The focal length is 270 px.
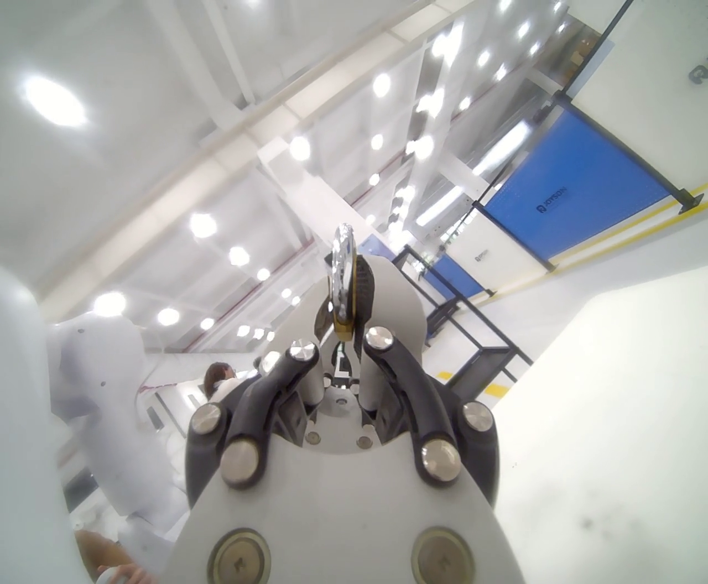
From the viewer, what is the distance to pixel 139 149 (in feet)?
9.562

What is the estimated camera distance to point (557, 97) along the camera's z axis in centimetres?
165.5

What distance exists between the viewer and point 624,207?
178.6 cm

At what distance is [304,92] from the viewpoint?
337.3cm

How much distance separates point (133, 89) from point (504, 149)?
23.151ft

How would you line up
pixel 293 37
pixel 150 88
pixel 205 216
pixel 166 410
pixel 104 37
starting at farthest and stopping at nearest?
pixel 166 410 > pixel 205 216 > pixel 293 37 > pixel 150 88 > pixel 104 37

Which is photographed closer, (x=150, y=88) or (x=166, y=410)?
(x=150, y=88)

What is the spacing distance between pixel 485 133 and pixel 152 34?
7.097 metres

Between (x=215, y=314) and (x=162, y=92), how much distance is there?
402.8cm

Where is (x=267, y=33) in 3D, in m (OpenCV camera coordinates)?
(-0.912, -2.720, 2.859)

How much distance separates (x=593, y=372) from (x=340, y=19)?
4.412 metres

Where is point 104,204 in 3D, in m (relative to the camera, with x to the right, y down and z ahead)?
(-2.944, -0.860, 3.052)

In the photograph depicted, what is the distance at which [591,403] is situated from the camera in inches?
13.80

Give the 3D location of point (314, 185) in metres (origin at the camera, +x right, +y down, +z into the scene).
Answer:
(-0.502, -1.301, 3.806)

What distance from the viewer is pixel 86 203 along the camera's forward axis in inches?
115.18

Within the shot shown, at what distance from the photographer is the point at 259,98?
10.838ft

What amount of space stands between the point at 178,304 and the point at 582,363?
18.033ft

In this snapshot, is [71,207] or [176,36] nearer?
[176,36]

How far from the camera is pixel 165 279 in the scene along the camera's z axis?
13.476 feet

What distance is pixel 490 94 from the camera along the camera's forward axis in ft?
18.625

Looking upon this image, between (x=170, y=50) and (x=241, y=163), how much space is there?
4.073 ft

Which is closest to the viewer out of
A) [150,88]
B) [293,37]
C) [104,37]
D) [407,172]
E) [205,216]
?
[104,37]

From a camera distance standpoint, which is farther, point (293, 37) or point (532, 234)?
point (293, 37)
